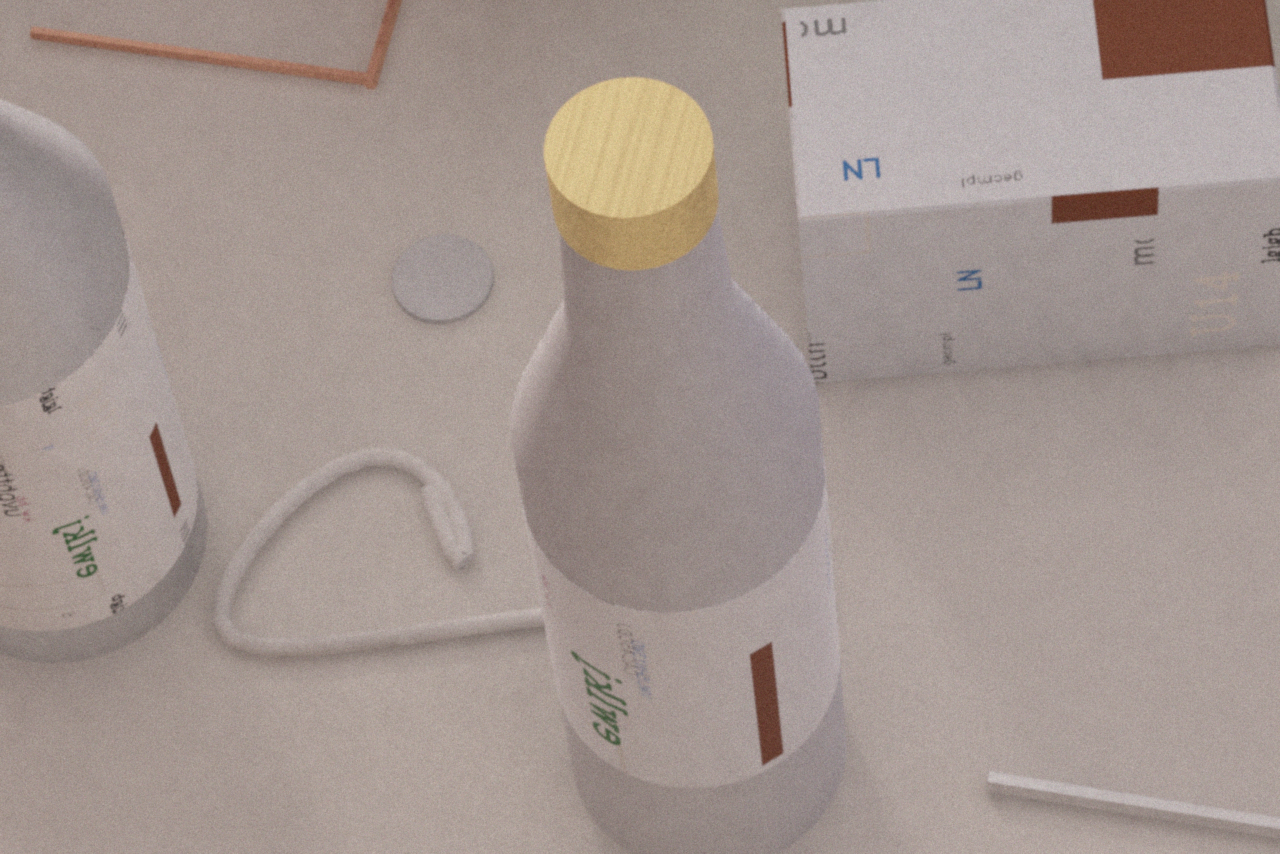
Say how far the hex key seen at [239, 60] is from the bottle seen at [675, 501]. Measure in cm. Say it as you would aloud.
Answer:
Twenty-eight centimetres.
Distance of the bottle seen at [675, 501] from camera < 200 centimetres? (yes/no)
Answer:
Yes.
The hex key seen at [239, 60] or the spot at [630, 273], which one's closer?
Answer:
The spot at [630, 273].
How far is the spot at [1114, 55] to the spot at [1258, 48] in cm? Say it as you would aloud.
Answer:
Three centimetres.
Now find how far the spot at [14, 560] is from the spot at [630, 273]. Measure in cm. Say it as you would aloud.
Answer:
Twenty-two centimetres.
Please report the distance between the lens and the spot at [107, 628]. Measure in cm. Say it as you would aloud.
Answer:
One hundred eight centimetres.
